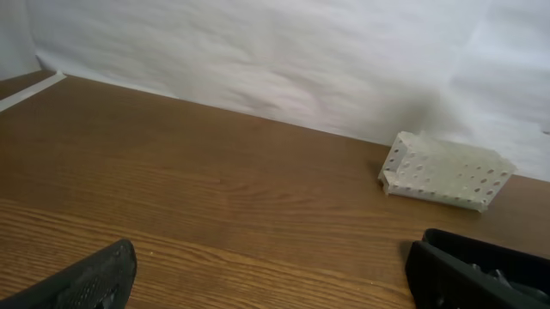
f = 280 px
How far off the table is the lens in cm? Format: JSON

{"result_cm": 25.1}

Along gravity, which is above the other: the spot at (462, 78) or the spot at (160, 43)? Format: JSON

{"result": "spot at (462, 78)"}

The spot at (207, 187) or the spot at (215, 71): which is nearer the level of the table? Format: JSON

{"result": "spot at (207, 187)"}

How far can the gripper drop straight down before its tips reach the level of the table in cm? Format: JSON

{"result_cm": 17.3}

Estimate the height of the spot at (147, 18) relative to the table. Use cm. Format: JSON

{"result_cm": 15.8}

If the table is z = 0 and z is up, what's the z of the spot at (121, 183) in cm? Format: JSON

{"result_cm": 0.0}

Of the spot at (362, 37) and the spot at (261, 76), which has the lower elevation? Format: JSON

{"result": "spot at (261, 76)"}

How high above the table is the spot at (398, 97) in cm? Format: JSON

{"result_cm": 11.1}

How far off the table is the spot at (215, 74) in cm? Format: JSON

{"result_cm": 7.6}

